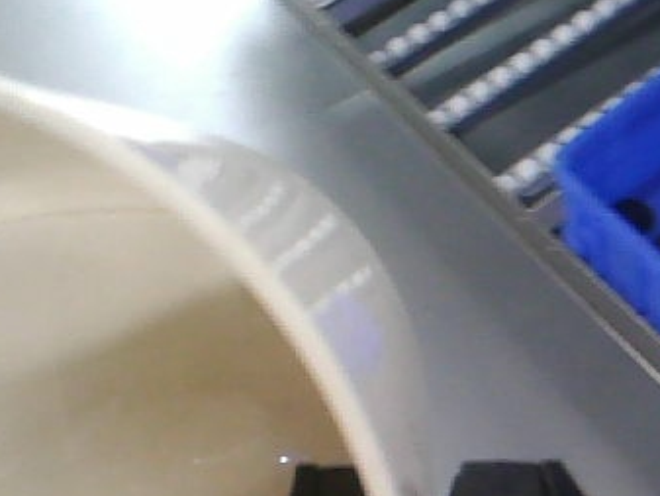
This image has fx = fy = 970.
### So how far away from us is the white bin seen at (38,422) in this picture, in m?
roughly 0.168m

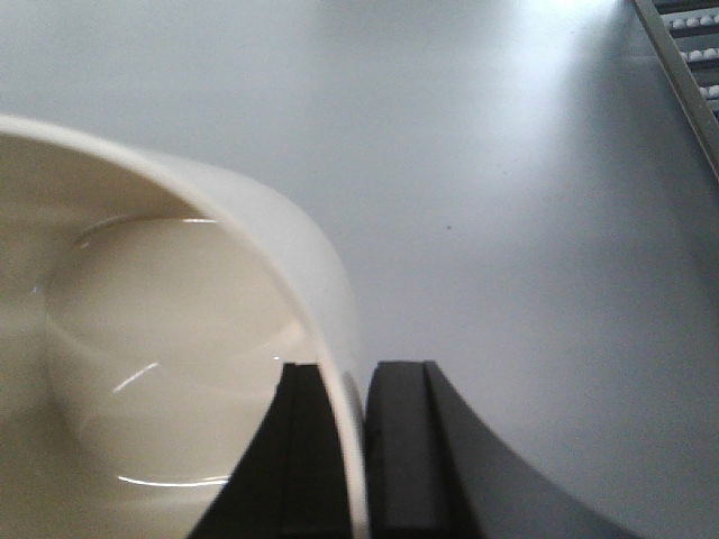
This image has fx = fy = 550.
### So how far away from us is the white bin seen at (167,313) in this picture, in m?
roughly 0.159m

